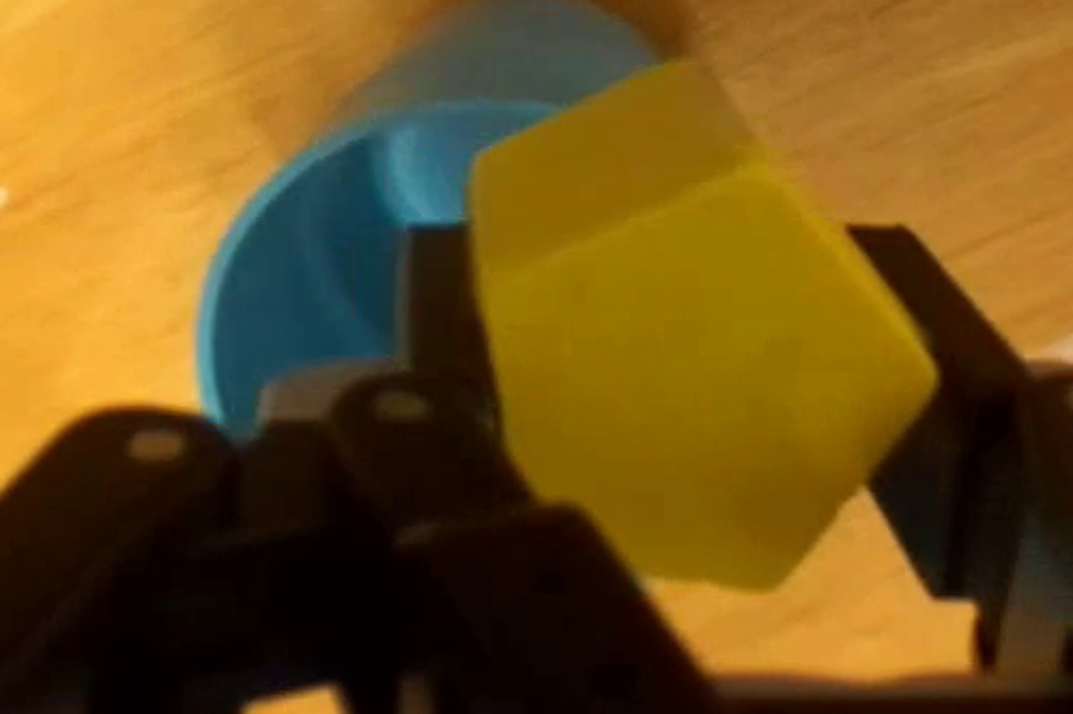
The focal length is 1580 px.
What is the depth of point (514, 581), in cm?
9.5
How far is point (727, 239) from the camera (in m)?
0.137
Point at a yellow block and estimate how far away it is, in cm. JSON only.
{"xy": [708, 347], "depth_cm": 13.9}
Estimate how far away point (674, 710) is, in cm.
8.4
